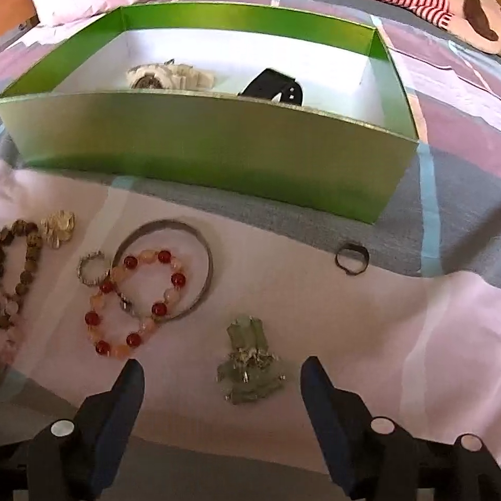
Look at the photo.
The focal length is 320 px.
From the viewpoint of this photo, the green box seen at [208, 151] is 6.8 inches away.
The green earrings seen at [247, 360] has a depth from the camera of 6.1 inches.
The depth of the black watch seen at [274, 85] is 6.6 inches.
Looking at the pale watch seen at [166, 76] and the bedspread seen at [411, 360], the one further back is the pale watch.
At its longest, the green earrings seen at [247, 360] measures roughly 1.6 inches.
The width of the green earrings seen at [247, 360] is 1.1 inches.
